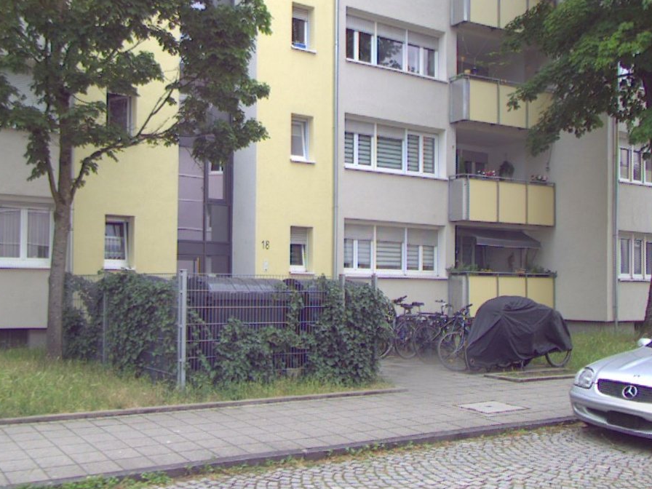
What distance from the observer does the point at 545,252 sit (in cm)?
2330

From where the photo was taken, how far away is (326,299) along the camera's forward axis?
9906 mm

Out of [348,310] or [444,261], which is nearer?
[348,310]

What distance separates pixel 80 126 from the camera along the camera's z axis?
982cm

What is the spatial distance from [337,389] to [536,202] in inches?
604

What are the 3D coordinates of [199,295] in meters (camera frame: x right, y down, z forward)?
(-1.62, 0.62, 8.94)

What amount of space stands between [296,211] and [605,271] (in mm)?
9536

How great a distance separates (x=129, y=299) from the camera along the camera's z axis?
9480 millimetres

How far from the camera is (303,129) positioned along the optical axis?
18.9 metres

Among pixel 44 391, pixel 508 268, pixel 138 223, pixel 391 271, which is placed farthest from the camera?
pixel 508 268

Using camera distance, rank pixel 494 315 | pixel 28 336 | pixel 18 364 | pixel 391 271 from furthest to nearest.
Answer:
pixel 391 271 > pixel 28 336 > pixel 494 315 > pixel 18 364

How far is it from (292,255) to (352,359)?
9024 millimetres

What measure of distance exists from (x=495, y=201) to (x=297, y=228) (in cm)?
665

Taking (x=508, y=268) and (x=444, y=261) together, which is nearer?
(x=444, y=261)

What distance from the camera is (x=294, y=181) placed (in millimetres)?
18366

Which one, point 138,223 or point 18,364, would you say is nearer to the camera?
point 18,364

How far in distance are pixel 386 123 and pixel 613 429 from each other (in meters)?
13.7

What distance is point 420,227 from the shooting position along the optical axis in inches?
846

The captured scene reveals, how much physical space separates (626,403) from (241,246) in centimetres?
1152

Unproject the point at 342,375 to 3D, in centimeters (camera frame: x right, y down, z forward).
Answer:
(21, 171, 983)

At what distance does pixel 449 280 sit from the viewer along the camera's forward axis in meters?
21.6

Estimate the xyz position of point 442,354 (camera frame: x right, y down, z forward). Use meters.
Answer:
(2.14, 2.01, 13.86)

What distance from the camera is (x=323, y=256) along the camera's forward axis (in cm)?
1889
